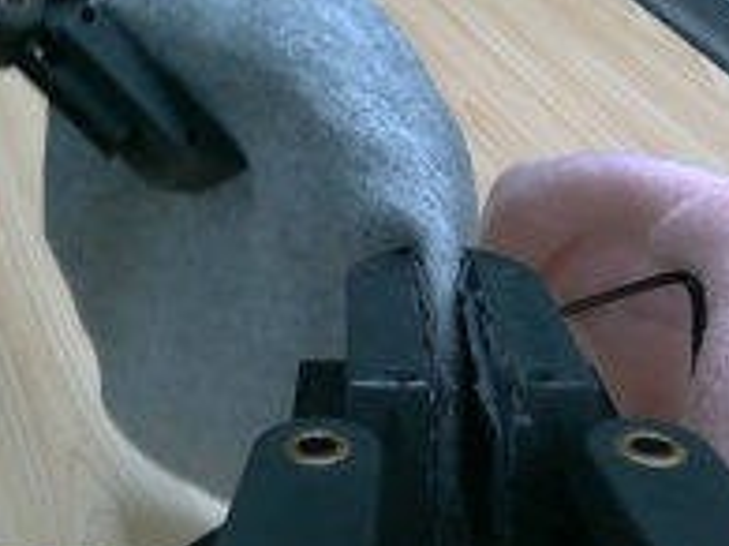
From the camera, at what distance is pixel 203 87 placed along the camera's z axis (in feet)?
0.482

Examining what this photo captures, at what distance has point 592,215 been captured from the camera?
0.216 metres

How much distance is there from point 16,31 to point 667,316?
164 mm

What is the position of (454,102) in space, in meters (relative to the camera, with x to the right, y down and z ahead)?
(0.056, -0.107, 0.509)

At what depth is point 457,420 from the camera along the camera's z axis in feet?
0.290

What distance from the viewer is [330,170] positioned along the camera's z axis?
0.109 metres

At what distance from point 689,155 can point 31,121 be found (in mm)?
394

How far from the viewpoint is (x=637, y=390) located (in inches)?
9.26

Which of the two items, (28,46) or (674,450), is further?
(28,46)

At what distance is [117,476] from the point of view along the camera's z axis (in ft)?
1.125

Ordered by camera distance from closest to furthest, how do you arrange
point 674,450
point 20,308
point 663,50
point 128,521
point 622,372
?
1. point 674,450
2. point 622,372
3. point 128,521
4. point 20,308
5. point 663,50

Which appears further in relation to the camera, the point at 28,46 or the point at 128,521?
the point at 128,521

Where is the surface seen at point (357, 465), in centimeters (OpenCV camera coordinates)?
(-0.1, 1.6, 6.6)

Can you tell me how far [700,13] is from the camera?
161.5 cm

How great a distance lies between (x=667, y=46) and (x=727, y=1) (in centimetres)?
117.5

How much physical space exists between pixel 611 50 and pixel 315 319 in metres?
0.485

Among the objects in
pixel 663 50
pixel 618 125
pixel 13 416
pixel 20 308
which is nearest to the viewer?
pixel 13 416

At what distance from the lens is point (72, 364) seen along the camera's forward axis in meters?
0.375

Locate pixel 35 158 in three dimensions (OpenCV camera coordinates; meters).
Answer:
(-0.185, -0.064, 0.456)

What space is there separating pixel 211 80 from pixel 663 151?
41.0 cm

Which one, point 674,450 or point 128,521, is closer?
point 674,450

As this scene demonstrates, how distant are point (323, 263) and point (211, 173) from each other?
44mm

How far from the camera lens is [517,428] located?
0.239 feet
